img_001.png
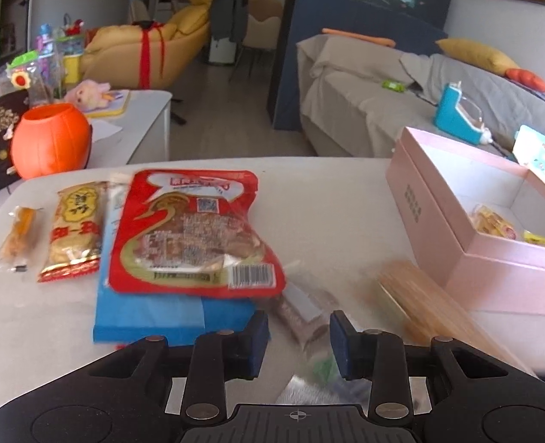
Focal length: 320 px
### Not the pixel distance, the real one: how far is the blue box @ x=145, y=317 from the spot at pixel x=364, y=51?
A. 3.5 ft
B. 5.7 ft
B

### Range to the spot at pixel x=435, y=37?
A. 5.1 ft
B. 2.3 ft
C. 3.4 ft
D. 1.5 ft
A

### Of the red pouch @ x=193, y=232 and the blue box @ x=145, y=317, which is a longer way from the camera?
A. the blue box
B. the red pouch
B

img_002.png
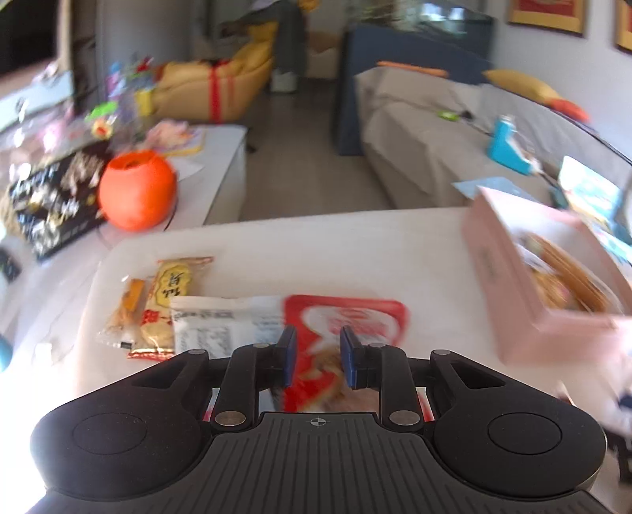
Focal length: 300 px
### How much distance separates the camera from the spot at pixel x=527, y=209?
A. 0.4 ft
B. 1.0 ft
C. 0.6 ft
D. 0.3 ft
B

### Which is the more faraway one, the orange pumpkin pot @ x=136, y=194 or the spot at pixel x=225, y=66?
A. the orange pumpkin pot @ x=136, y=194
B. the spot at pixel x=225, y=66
B

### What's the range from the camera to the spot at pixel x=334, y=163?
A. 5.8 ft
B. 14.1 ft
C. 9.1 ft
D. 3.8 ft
A

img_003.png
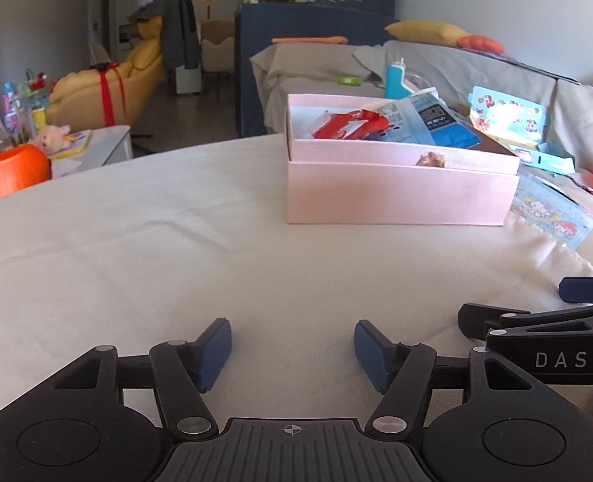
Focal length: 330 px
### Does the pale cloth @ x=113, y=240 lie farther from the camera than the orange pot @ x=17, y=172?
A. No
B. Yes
A

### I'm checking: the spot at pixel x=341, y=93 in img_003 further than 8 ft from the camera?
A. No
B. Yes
A

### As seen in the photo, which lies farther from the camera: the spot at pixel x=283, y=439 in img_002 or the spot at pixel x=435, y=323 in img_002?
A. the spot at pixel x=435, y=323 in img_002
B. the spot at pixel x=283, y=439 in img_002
A

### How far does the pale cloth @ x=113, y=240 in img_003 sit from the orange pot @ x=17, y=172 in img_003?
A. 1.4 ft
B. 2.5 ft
A

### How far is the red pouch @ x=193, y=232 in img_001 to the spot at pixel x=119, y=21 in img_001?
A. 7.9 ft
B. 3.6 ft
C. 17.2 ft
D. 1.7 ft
C

